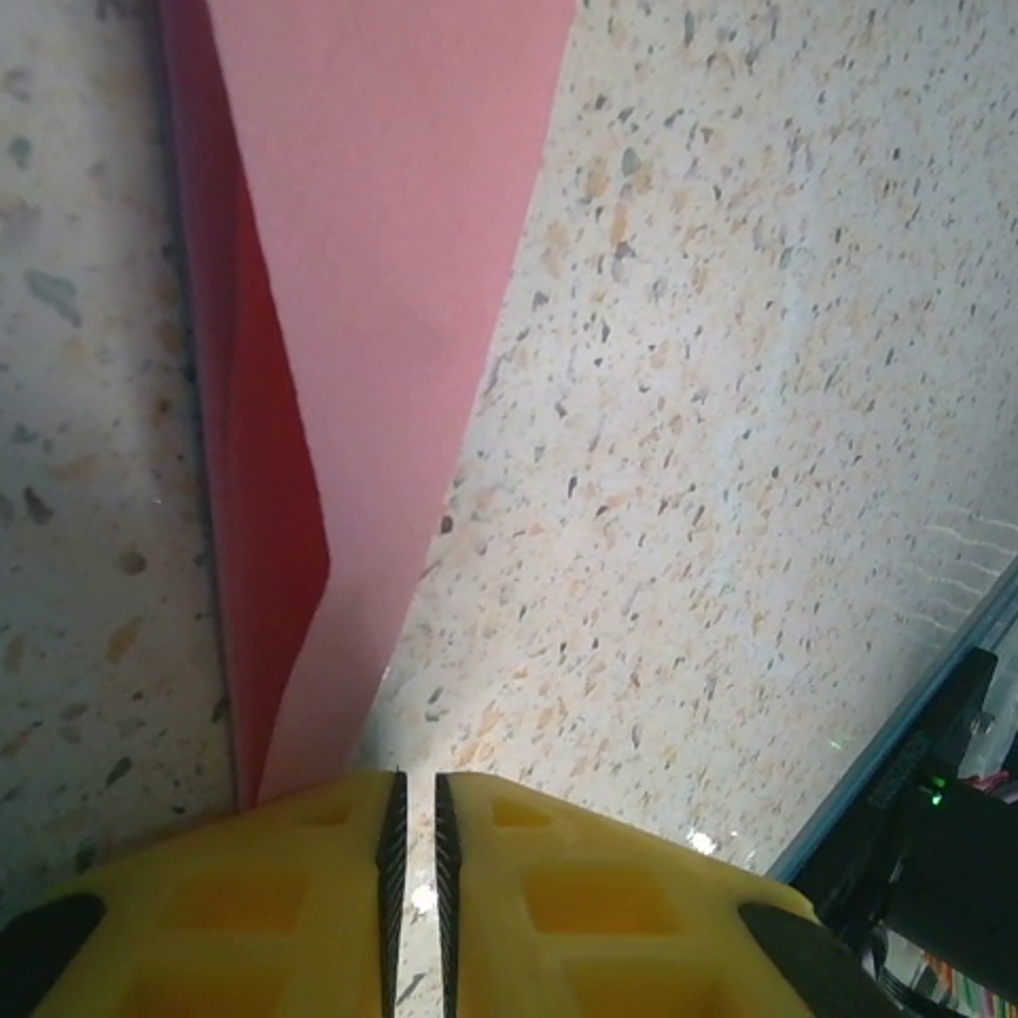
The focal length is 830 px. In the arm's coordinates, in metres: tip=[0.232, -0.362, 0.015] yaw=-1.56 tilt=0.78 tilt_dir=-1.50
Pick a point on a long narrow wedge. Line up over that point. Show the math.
Long narrow wedge: pixel (387, 255)
Where the gripper would land: (385, 785)
Error right in the picture ≈ -0.003 m
Error up in the picture ≈ 0.061 m
Picture right, in the arm's axes = (cos(yaw), sin(yaw)) = (cos(-1.56), sin(-1.56)) = (0.011, -1.000)
Picture up, in the arm's axes = (-sin(yaw), cos(yaw)) = (1.000, 0.011)
Move = error right × picture right + error up × picture up = -0.003 × (0.011, -1.000) + 0.061 × (1.000, 0.011) = (0.061, 0.004) m
New position = tip + move = (0.232, -0.362) + (0.061, 0.004) = (0.293, -0.358) m
Distance to move = √(0.061² + 0.004²) = 0.061 m
Lined up before the move (within 0.02 m)? 0.061 ≥ 0.02, so no
